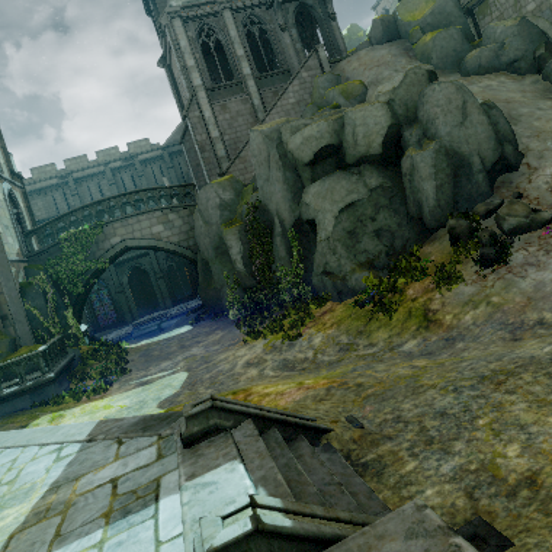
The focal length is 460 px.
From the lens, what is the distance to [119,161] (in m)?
44.6

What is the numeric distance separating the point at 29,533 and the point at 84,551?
4.03ft

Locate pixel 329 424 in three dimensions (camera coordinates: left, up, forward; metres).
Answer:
(-0.76, -2.07, 7.04)

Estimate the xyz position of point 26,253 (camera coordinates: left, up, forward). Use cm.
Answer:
(1257, 128, 2370)

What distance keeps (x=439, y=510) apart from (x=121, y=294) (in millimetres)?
38411

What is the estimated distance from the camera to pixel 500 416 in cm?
625

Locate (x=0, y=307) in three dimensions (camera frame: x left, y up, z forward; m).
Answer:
(11.66, -1.18, 20.25)

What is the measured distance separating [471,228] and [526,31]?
14113 mm

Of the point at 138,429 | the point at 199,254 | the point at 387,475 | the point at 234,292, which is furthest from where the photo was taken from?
the point at 199,254

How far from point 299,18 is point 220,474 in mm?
34506

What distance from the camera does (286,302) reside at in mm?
20881

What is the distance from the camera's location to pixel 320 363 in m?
13.2

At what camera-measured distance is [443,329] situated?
38.8ft

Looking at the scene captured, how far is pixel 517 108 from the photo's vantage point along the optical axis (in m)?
16.6

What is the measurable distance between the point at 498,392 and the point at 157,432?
4.96 m

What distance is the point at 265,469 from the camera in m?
5.16

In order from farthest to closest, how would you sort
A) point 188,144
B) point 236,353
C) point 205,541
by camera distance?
point 188,144, point 236,353, point 205,541

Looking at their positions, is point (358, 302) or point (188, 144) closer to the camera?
point (358, 302)

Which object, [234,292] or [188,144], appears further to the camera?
[188,144]

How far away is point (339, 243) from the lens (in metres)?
16.5

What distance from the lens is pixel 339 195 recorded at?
16894mm

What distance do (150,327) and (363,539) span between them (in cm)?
3358
